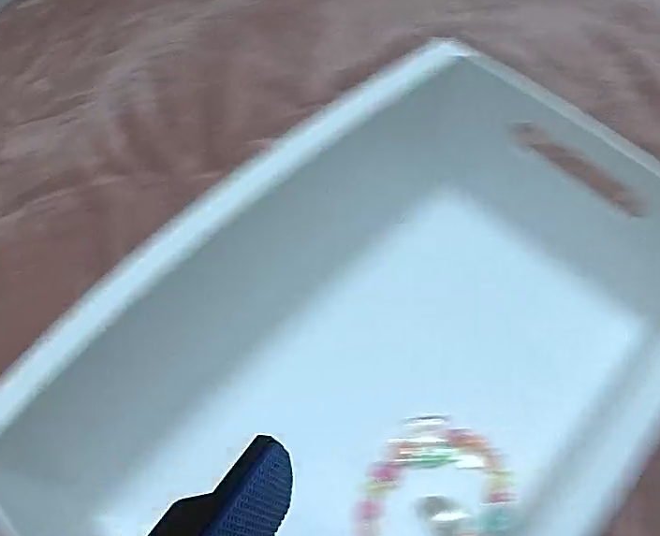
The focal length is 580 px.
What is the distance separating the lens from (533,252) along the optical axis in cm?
31.2

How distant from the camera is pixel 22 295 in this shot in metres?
0.333

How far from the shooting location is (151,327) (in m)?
0.221

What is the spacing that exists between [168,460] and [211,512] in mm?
195

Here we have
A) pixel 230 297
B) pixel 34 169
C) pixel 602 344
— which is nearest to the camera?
pixel 230 297

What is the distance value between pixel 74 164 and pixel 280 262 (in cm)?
22.1

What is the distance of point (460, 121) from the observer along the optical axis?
11.67 inches

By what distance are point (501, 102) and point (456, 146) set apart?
0.158 feet

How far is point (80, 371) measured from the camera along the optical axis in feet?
0.663

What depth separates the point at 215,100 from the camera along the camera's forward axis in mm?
402

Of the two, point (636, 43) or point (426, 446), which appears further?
point (636, 43)

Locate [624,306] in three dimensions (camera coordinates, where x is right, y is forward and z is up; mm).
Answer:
(158, 281, -21)

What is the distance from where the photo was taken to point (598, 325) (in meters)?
0.282

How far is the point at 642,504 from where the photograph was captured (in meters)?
0.218

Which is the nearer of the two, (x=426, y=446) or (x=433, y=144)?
(x=426, y=446)

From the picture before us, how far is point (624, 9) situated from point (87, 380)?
0.555 m

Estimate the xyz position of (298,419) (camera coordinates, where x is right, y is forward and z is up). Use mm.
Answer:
(-18, 275, -73)

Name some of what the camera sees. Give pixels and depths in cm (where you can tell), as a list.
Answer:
- pink blanket [123,61]
- colourful bead bracelet [436,514]
- white box [272,201]: 23.5 cm
